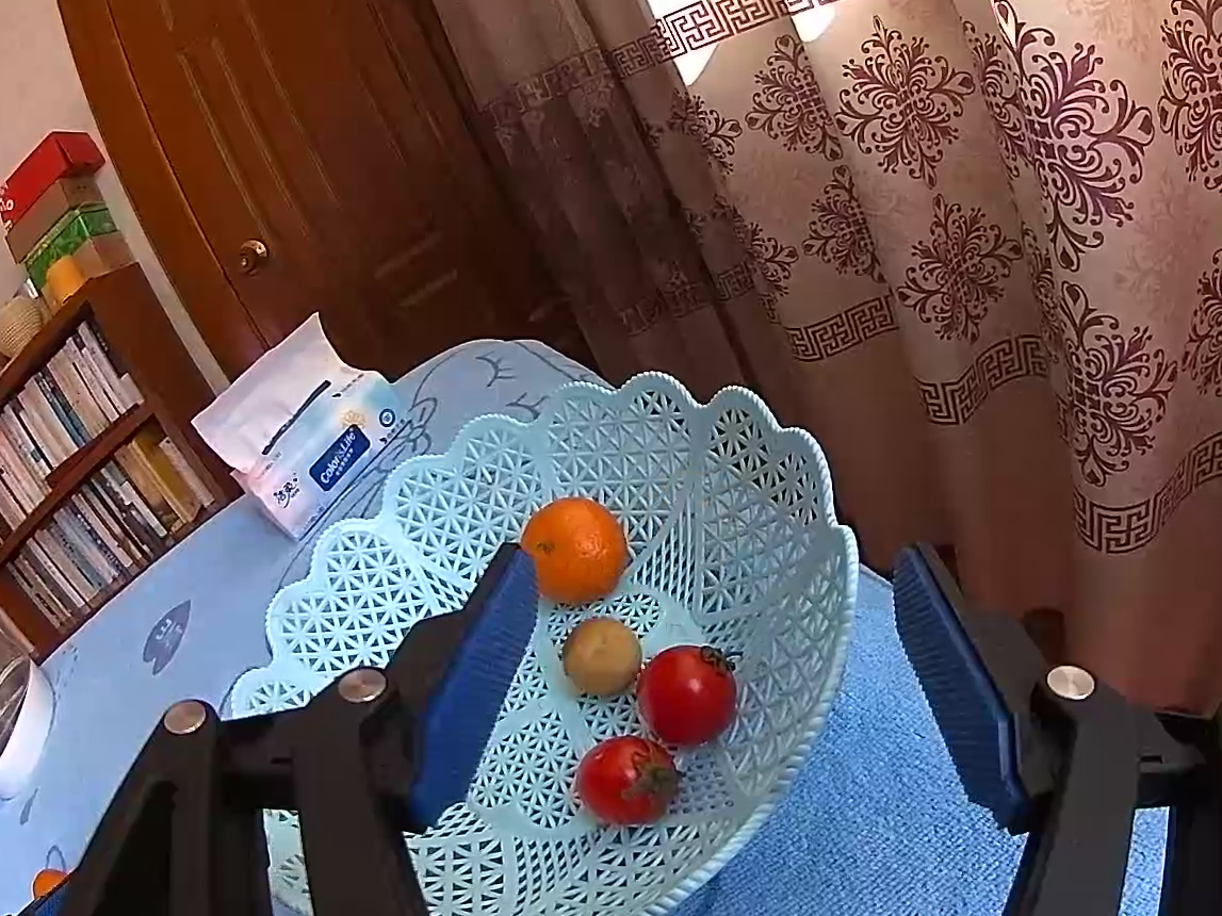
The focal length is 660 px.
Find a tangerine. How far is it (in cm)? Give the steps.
Location: (577, 543)
Edge pixels: (556, 499), (596, 597)
Span in the image = sqrt((596 - 556)^2 + (597 - 499)^2) = 106 px
Physical span: about 3.8 cm
Depth = focal length * physical span / span in the image = 660 * 3.8 / 106 = 23.7 cm
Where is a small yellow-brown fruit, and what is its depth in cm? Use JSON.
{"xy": [601, 654], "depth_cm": 19.1}
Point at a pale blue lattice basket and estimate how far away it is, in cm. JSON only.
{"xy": [744, 562], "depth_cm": 20.7}
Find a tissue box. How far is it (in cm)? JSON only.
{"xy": [299, 423], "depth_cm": 38.8}
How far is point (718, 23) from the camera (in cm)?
62.1
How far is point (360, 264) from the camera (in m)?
1.235
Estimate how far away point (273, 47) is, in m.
1.001
